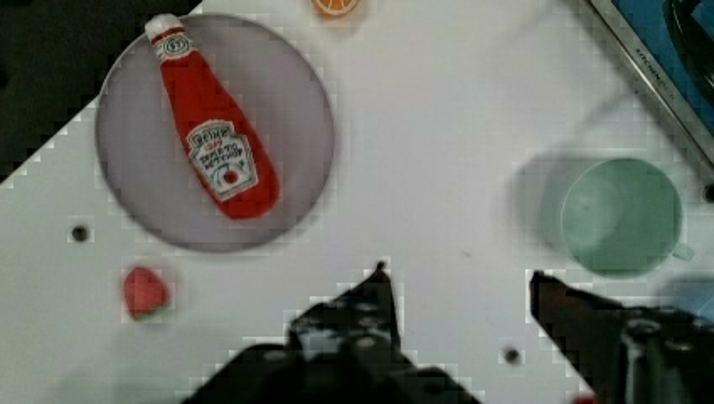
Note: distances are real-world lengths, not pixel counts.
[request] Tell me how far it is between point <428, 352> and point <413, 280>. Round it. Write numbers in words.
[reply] eight centimetres
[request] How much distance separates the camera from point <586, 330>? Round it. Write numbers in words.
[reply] fourteen centimetres
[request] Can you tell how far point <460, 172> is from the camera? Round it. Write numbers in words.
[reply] fifty-eight centimetres
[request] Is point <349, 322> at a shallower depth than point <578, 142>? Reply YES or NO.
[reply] YES
